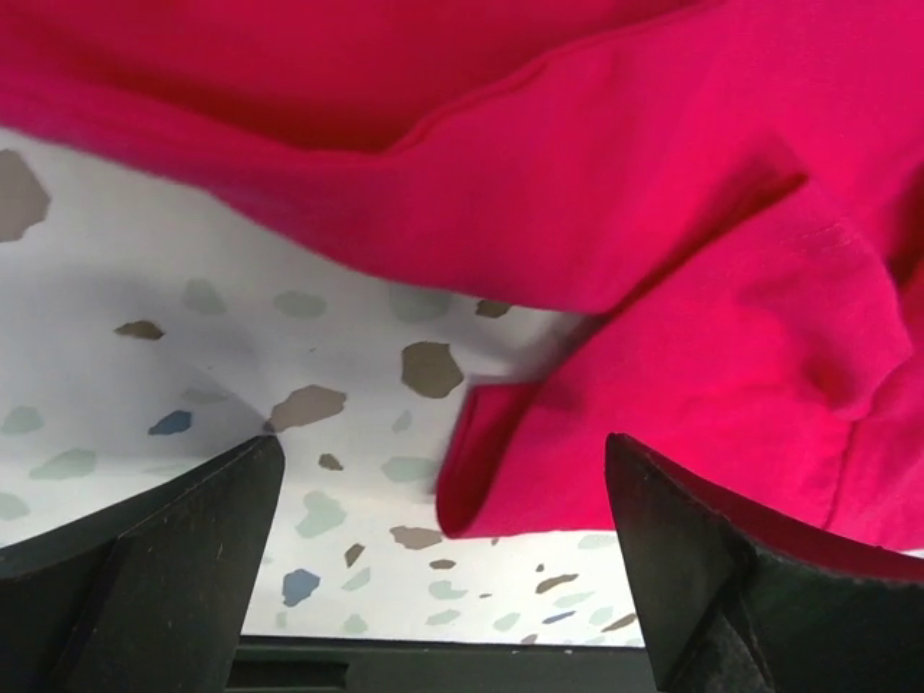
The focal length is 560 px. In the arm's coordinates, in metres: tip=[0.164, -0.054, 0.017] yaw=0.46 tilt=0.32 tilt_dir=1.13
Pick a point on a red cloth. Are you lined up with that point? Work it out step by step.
Red cloth: at (690, 172)
Where the gripper would land: (430, 412)
Offset right in the image ≈ 0.057 m
Offset up in the image ≈ 0.068 m
Image right, in the arm's axes = (cos(yaw), sin(yaw)) = (cos(0.46), sin(0.46)) = (0.896, 0.444)
Image up, in the arm's axes = (-sin(yaw), cos(yaw)) = (-0.444, 0.896)
Move = offset right · image right + offset up · image up = 0.057 · (0.896, 0.444) + 0.068 · (-0.444, 0.896) = (0.021, 0.086) m
Target = tip + move = (0.164, -0.054) + (0.021, 0.086) = (0.185, 0.032) m
Distance to move = √(0.021² + 0.086²) = 0.089 m
Lined up (within 0.02 m)? 0.089 ≥ 0.02, so no
